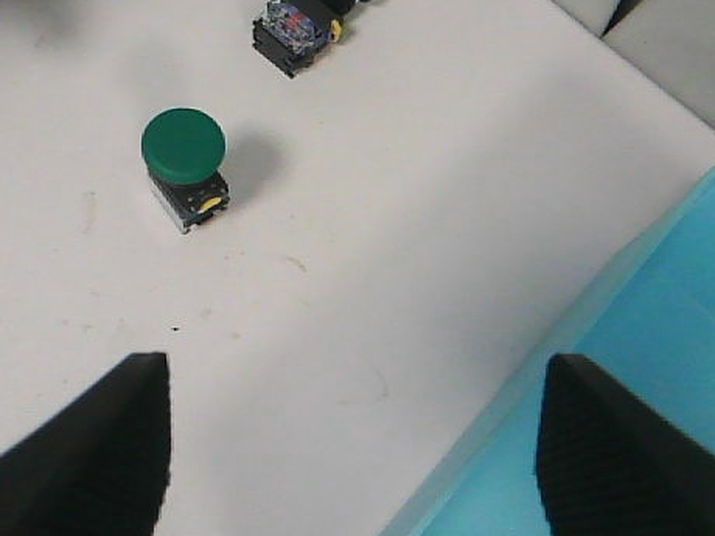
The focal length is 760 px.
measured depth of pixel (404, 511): 15 inches
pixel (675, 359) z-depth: 18 inches
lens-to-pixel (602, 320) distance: 18 inches
